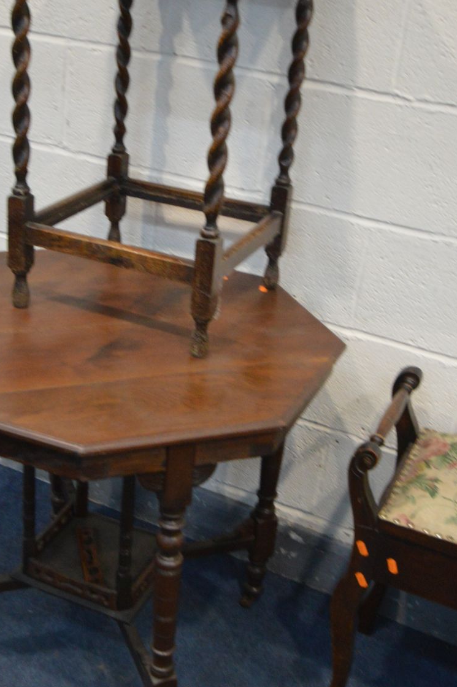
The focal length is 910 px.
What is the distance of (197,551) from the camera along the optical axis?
6.54ft

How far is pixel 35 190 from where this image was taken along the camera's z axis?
2.11 m

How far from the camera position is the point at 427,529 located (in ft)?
4.96

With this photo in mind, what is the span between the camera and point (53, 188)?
82.2 inches

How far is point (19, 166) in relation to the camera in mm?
1537

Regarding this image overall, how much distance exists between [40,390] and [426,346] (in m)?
0.82

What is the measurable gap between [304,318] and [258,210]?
9.2 inches

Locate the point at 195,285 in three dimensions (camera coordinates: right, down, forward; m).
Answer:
(-0.05, -0.09, 1.46)

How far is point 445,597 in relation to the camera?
1.54 meters

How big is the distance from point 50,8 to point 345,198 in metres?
0.77

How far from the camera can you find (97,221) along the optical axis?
6.75 feet

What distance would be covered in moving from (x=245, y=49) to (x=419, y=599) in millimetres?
1235

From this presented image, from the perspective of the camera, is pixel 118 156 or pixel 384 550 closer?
pixel 384 550

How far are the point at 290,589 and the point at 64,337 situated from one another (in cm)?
90

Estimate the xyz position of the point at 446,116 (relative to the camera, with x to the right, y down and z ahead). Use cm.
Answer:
(40, -42, 168)

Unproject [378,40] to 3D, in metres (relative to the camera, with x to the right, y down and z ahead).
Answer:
(0.28, -0.56, 1.68)

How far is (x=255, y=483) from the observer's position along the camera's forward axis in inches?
84.1

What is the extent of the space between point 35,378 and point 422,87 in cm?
88

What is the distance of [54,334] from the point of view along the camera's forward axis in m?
1.57

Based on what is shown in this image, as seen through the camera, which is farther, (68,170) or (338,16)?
(68,170)
